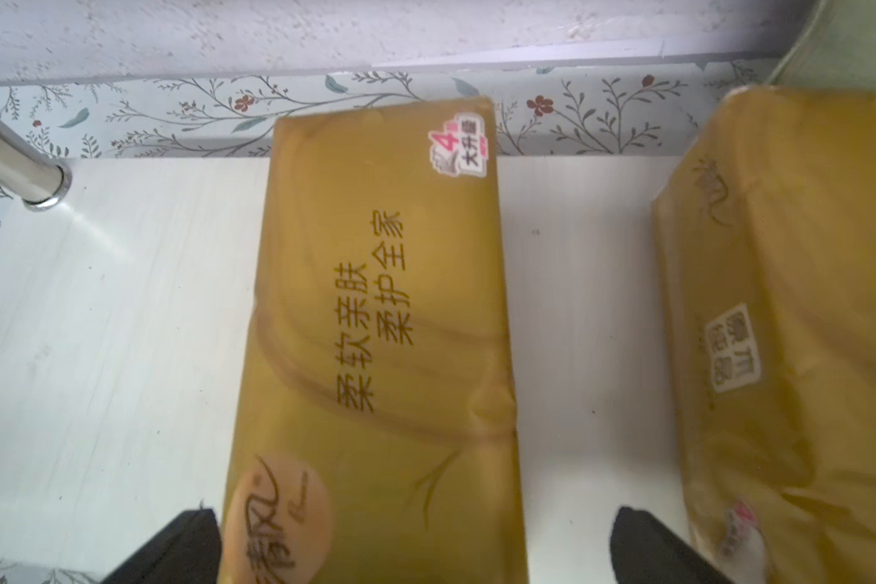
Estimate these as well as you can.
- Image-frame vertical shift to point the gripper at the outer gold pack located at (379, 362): up
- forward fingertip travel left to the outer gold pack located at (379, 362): 34mm
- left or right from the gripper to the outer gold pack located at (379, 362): left
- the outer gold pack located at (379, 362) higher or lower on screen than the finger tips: higher
